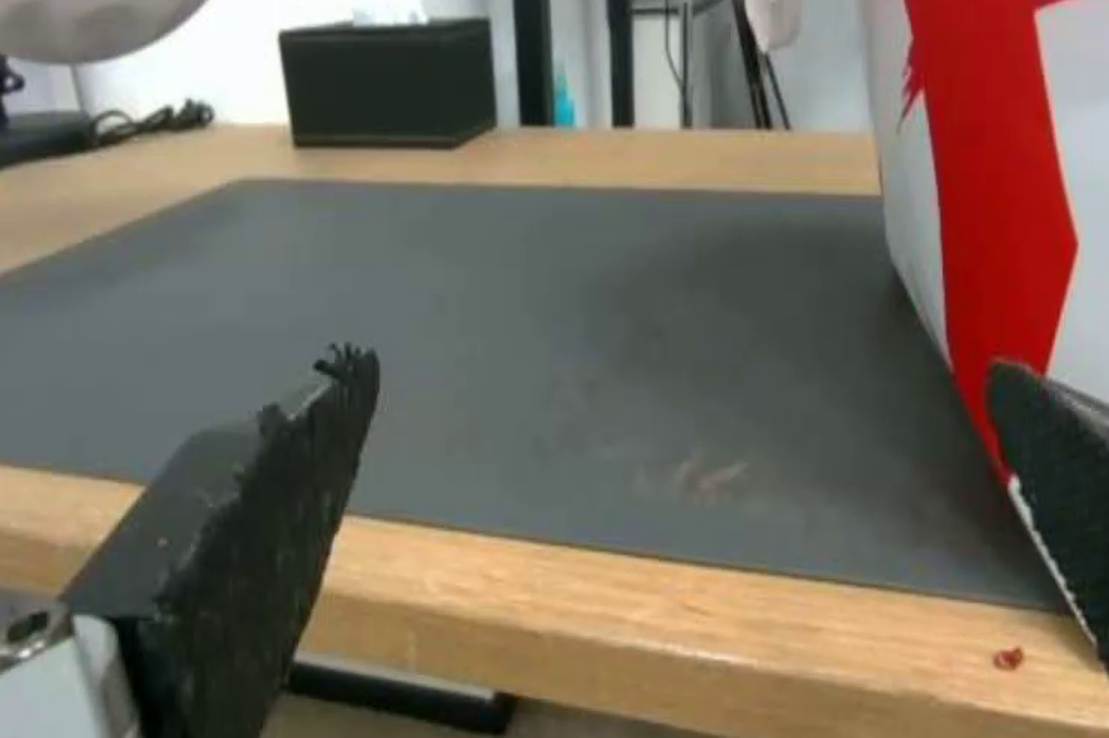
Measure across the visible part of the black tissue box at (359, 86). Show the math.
Actual size ≈ 22.8 cm
Edge pixels: (286, 90), (493, 80)
Size in pixels = sqrt((493 - 286)^2 + (90 - 80)^2) = 207 px
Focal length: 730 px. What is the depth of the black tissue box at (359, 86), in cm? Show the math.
Distance = focal length * actual size / size in pixels = 730 * 22.8 / 207 = 80.4 cm
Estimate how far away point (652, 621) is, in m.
0.242
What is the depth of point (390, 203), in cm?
62.5
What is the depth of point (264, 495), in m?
0.090
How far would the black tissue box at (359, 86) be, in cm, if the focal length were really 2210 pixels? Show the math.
Distance = focal length * actual size / size in pixels = 2210 * 22.8 / 207 = 243.4 cm
